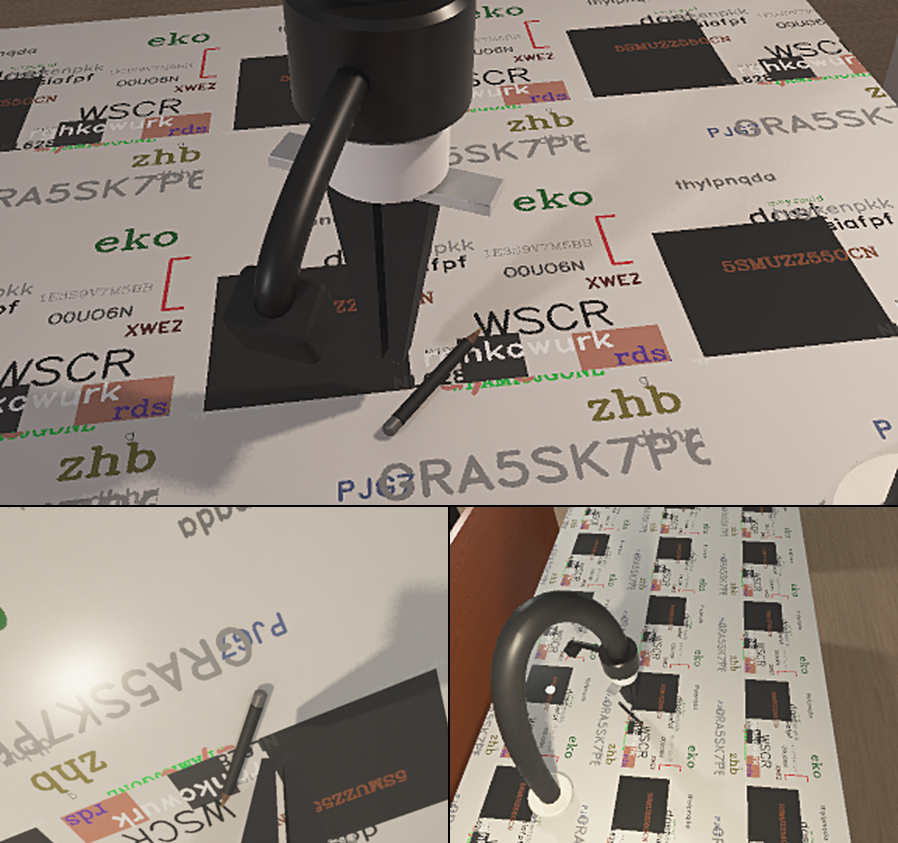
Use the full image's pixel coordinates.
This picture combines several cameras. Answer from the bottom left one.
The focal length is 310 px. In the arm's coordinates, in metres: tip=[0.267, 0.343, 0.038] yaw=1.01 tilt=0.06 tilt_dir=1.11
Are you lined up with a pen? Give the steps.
Pen: pixel (243, 743)
Where the gripper would land: (274, 734)
Gap right in the picture ≈ -0.019 m
Gap up in the picture ≈ 0.000 m
Picture right, in the arm's axes = (cos(yaw), sin(yaw)) = (cos(1.01), sin(1.01)) = (0.532, 0.847)
Picture up, in the arm's axes = (-sin(yaw), cos(yaw)) = (-0.847, 0.532)
Move = gap right * picture right + gap up * picture up = -0.019 * (0.532, 0.847) + 0.000 * (-0.847, 0.532) = (-0.010, -0.016) m
New position = tip + move = (0.267, 0.343) + (-0.010, -0.016) = (0.257, 0.327) m
Length of the move = sqrt((-0.010)^2 + (-0.016)^2) = 0.019 m
Lined up (within 0.02 m)? 0.019 < 0.02, so yes
